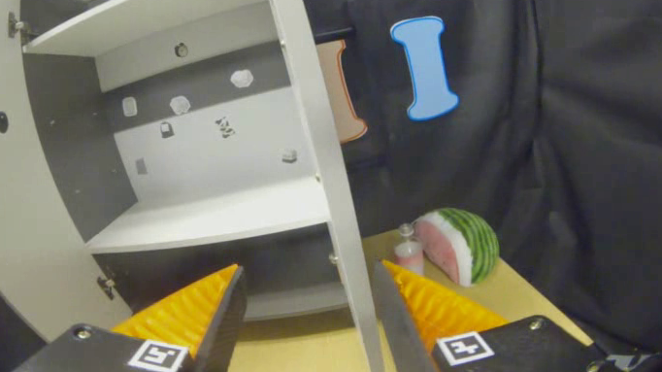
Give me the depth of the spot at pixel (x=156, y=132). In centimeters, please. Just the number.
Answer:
65.1
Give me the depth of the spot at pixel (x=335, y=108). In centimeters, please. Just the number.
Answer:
77.8
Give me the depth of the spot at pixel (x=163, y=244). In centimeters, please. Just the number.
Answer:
48.0
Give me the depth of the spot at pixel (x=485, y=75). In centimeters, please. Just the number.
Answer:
73.5
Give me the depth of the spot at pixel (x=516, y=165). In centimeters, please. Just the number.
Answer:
90.0
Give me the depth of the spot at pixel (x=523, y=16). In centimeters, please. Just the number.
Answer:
64.2
